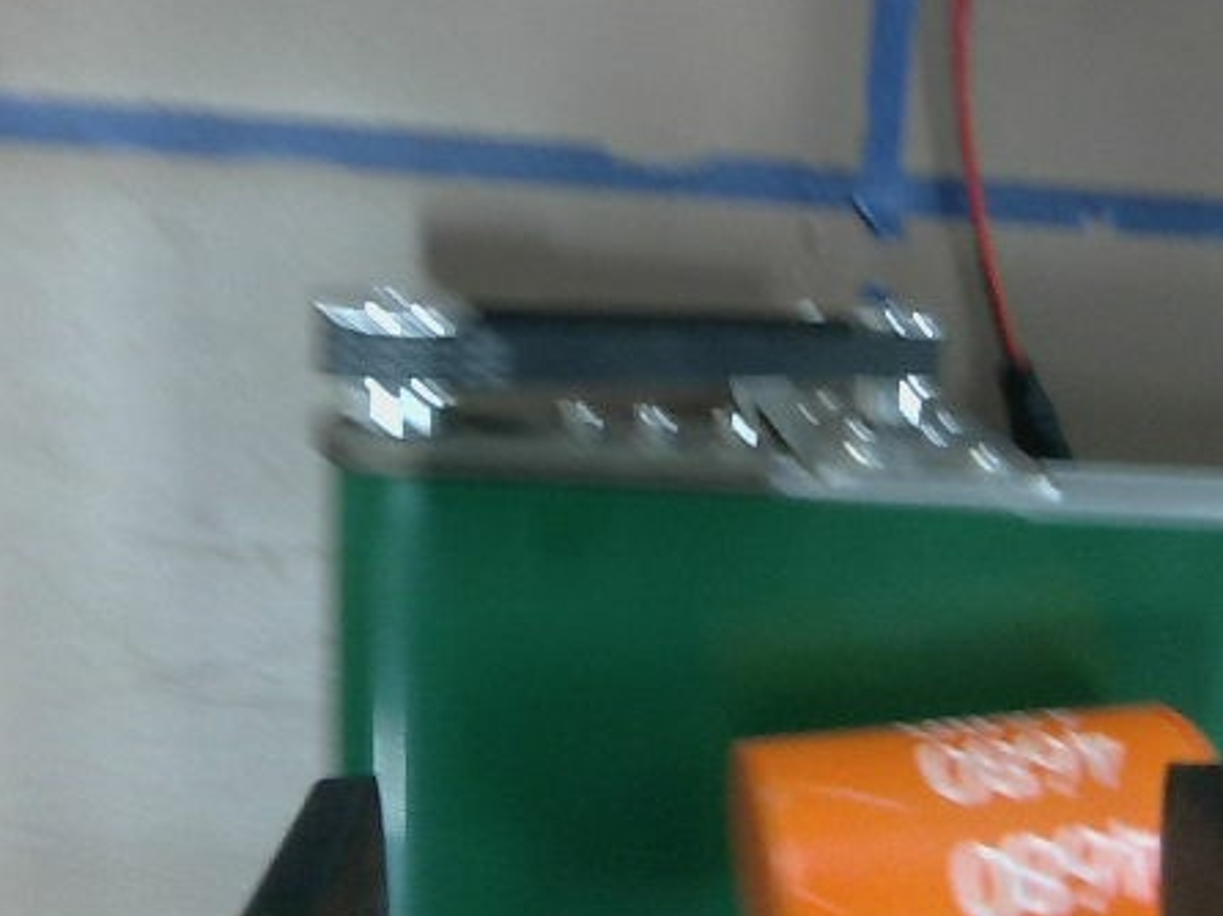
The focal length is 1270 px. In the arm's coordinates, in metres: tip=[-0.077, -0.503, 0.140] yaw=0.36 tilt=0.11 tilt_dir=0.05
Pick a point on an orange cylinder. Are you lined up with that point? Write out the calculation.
Orange cylinder: pixel (974, 857)
Spot straight below the gripper: (692, 599)
Offset right in the image ≈ 0.043 m
Offset up in the image ≈ -0.036 m
Image right, in the arm's axes = (cos(yaw), sin(yaw)) = (cos(0.36), sin(0.36)) = (0.936, 0.352)
Image up, in the arm's axes = (-sin(yaw), cos(yaw)) = (-0.352, 0.936)
Move = offset right × image right + offset up × image up = 0.043 × (0.936, 0.352) + (-0.036) × (-0.352, 0.936) = (0.053, -0.019) m
New position = tip + move = (-0.077, -0.503) + (0.053, -0.019) = (-0.024, -0.522) m
Distance to move = √(0.053² + (-0.019)²) = 0.056 m
Lined up (within 0.02 m)? 0.056 ≥ 0.02, so no
